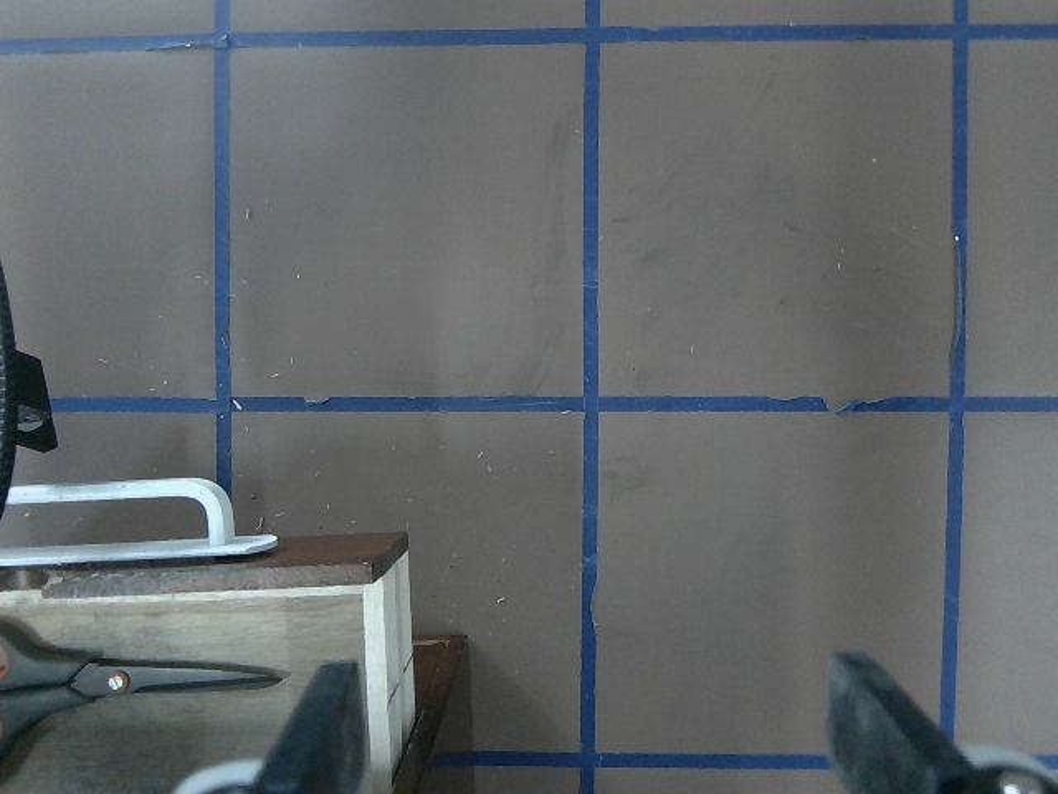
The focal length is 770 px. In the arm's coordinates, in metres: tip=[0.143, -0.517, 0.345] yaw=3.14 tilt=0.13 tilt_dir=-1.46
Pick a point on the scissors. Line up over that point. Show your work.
Scissors: pixel (45, 679)
Going straight down, the gripper lands at: (564, 501)
Gap right in the image ≈ -0.233 m
Gap up in the image ≈ -0.054 m
Image right, in the arm's axes = (cos(yaw), sin(yaw)) = (cos(3.14), sin(3.14)) = (-1.000, 0.002)
Image up, in the arm's axes = (-sin(yaw), cos(yaw)) = (-0.002, -1.000)
Move = gap right × image right + gap up × image up = -0.233 × (-1.000, 0.002) + (-0.054) × (-0.002, -1.000) = (0.233, 0.054) m
Goal = tip + move = (0.143, -0.517) + (0.233, 0.054) = (0.376, -0.463) m
Length of the move = √(0.233² + 0.054²) = 0.239 m
Lined up before the move (within 0.02 m)? 0.239 ≥ 0.02, so no
